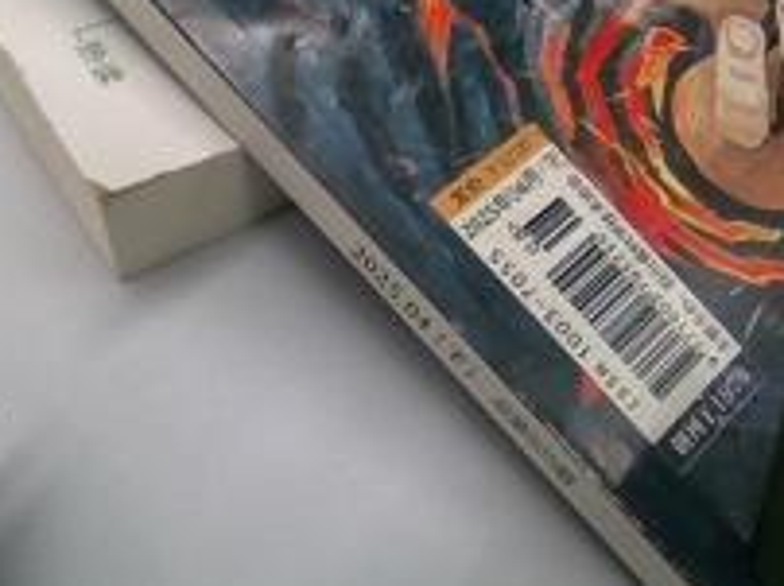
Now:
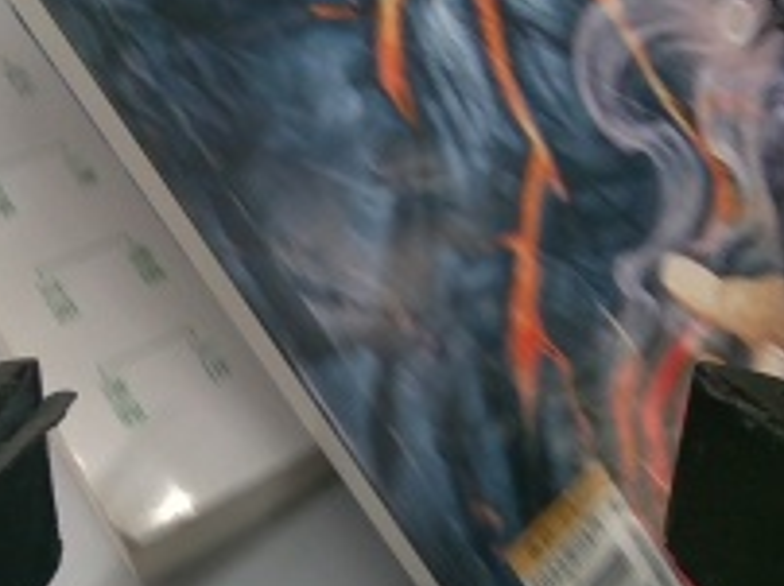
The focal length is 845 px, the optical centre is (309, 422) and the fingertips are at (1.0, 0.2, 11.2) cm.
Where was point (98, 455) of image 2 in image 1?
[70, 114]
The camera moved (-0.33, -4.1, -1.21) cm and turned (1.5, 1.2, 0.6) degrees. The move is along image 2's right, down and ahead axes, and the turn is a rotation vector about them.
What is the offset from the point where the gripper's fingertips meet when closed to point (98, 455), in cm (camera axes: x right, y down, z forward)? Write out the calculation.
Same point in image 1: (70, 114)
Lens distortion: small
With the camera's turn undone = (70, 114) rotated by (-1.5, -1.2, -0.6) degrees = (50, 140)
Disparity in y = 140 − 455 = -315 px
Pixels from centre = 140 − 422 = -282 px
Depth = (focal length × move down − pixels from centre × move ahead) ÷ disparity = (845 × (-4.1) − (-282) × (-1.21)) ÷ (-315) = (-3464.5 − 341.22) ÷ (-315) = -3805.72 ÷ (-315) = 12.1 cm
Right of the camera = (x − centre x) × depth ÷ focal length = (98 − 309) × 12.1 ÷ 845 = -3.0 cm
Down from the camera = (y − centre y) × depth ÷ focal length = (455 − 422) × 12.1 ÷ 845 = 0.5 cm
From the fingertips = (right, down, depth) − fingertips = (-3.0, 0.5, 12.1) − (1.0, 0.2, 11.2) = (-4.0, 0.3, 0.9) cm
Would the fingertips close on that exact spot? maybe
